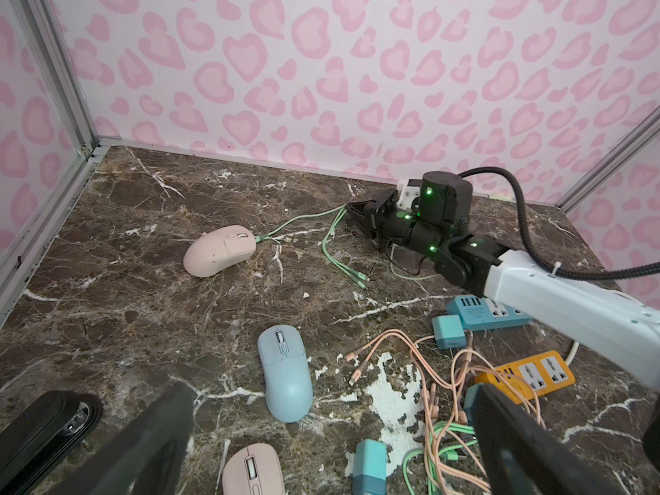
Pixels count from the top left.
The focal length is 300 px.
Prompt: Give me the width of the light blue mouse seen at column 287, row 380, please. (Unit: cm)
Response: 5.4 cm.

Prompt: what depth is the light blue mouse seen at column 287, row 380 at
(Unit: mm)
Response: 356 mm.

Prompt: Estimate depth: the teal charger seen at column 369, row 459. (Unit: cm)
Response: 32.3 cm.

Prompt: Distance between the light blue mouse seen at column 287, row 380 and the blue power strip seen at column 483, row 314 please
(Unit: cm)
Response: 34.1 cm.

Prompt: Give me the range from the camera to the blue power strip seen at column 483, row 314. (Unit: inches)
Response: 19.5 in.

